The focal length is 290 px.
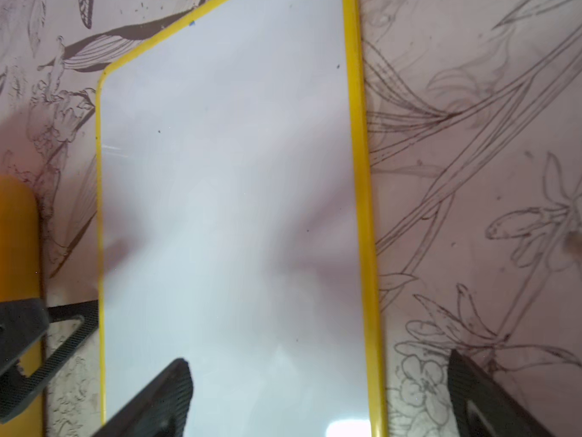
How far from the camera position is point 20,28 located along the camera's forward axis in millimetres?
346

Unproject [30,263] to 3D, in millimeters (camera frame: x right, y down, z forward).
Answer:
(-237, 38, 292)

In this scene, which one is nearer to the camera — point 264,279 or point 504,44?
point 504,44

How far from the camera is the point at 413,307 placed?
0.10 metres

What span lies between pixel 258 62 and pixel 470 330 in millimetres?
146

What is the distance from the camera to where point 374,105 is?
114mm

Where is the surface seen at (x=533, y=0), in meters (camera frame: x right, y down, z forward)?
(0.078, -0.065, 0.083)

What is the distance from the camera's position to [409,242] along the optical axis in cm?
10.6

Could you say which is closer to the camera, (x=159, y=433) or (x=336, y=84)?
(x=159, y=433)

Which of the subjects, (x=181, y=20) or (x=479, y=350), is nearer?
(x=479, y=350)

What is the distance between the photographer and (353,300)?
119mm

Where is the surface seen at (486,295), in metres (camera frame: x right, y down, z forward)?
(0.066, 0.024, 0.091)

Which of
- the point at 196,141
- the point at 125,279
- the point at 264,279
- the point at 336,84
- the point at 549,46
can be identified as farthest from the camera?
the point at 125,279

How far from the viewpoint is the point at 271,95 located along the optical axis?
14.4 centimetres

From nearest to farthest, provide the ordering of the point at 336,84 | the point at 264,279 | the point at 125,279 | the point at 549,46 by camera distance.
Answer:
the point at 549,46
the point at 336,84
the point at 264,279
the point at 125,279

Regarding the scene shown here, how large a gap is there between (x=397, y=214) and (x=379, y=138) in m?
0.03

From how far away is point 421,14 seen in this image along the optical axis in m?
0.10

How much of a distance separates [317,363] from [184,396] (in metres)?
0.06

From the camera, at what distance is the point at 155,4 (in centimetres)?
20.1

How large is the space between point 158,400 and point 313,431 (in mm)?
79

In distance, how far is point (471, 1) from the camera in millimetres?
93
